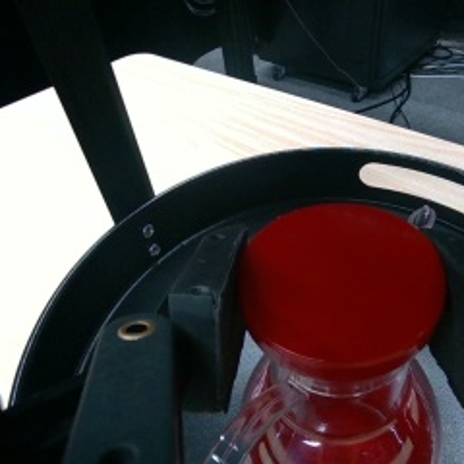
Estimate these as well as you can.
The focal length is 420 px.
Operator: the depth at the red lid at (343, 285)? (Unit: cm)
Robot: roughly 8.1 cm
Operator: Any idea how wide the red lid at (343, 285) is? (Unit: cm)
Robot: roughly 3.9 cm
